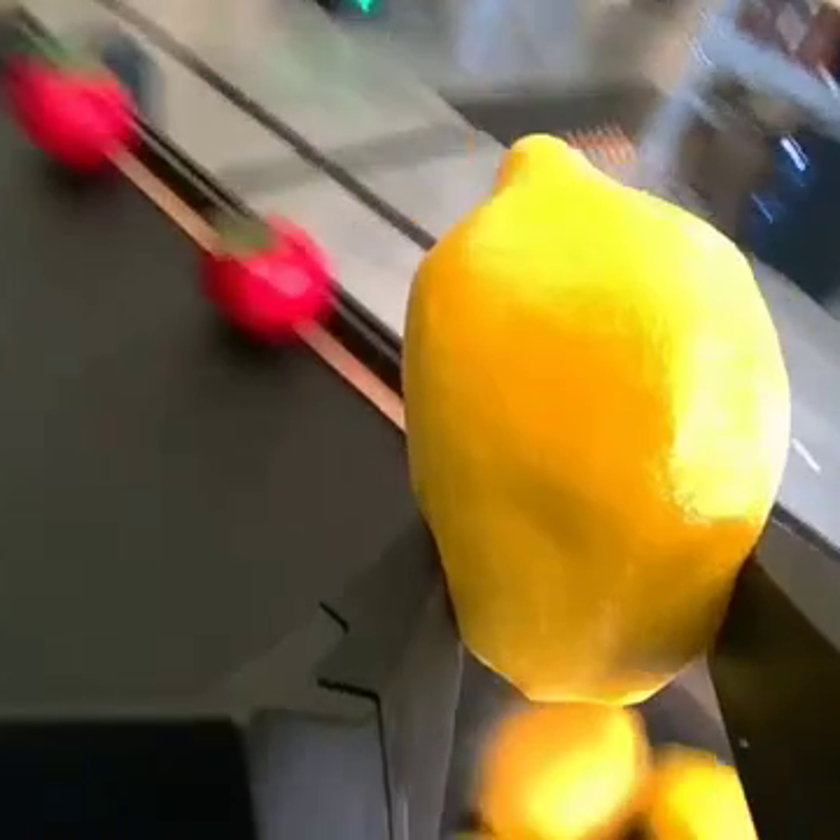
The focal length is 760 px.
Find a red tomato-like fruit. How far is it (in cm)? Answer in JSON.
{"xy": [267, 276], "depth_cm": 42.9}
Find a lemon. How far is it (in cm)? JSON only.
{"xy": [598, 376], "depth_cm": 8.1}
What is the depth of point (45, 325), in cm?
41.9
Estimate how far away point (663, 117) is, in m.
3.391
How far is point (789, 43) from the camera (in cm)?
280.7
